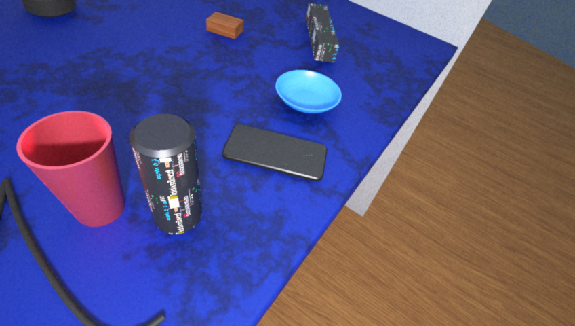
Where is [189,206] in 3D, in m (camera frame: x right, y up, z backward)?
(-0.099, -0.044, -0.331)

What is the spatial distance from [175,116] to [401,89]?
1.534 ft

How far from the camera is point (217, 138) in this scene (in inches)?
18.38

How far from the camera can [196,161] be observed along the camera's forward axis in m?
0.304

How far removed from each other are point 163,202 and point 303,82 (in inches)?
13.73

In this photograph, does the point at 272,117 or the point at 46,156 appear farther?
the point at 272,117

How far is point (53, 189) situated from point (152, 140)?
0.110m

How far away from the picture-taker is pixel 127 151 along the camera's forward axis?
42.8 cm

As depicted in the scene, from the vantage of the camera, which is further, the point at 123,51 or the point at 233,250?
the point at 123,51

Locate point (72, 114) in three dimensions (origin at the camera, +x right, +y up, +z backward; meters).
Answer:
(-0.203, 0.046, -0.309)

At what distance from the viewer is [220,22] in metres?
0.637

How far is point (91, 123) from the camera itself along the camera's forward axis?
1.041 ft

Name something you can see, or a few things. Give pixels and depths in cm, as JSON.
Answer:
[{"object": "cup", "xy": [83, 179], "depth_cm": 28.7}, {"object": "block", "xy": [224, 25], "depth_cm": 63.6}, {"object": "box", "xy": [322, 33], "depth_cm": 64.1}, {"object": "can", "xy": [169, 170], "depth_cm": 27.8}]

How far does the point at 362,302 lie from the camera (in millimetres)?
1099

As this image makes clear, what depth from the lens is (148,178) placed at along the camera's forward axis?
286 millimetres

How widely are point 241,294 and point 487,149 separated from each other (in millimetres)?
1801

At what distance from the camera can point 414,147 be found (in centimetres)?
165.8

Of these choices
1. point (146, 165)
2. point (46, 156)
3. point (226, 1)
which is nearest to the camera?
point (146, 165)
